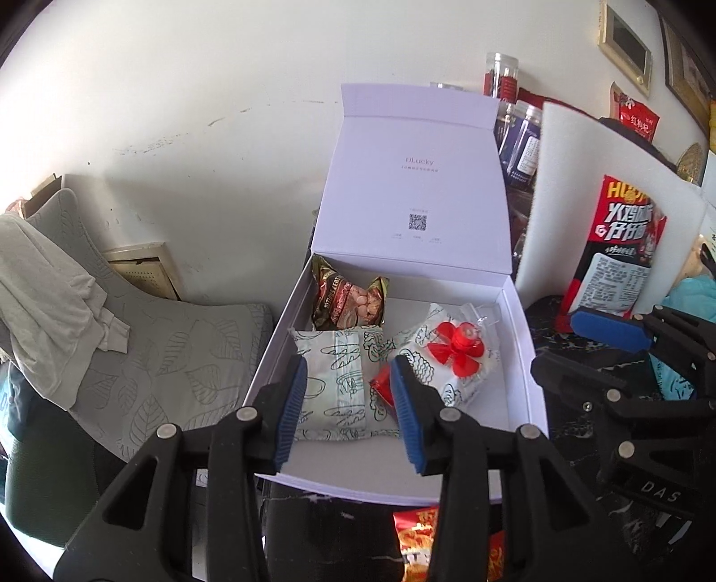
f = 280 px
Can you tell how far the peanut snack bag @ column 349, row 300 is from the camera?
[A] 10.0 in [B] 5.4 in
[A] 10.0 in
Check whether the distance from the camera to the box lid @ column 416, row 193 is below 23 in.
[A] Yes [B] No
[A] Yes
What distance is the open white box @ column 522, row 358 from the camera at?
[A] 8.5 in [B] 12.2 in
[A] 8.5 in
For the red ketchup sachet @ column 381, row 388 and point column 311, row 74, whose distance to the camera is larger?
[A] the red ketchup sachet @ column 381, row 388 [B] point column 311, row 74
[B] point column 311, row 74
Range to the white foam board @ column 565, row 194?
[A] 11.0 in [B] 15.7 in [C] 7.6 in [D] 22.6 in
[C] 7.6 in
